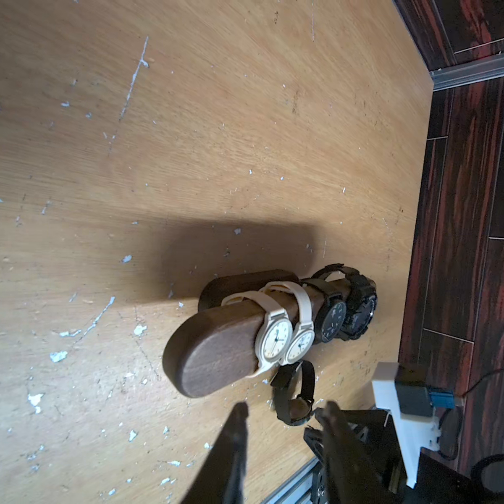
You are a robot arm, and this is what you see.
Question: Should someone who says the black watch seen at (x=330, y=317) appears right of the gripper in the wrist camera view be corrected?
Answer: No

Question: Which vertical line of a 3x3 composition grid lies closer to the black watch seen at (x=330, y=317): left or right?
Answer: Right

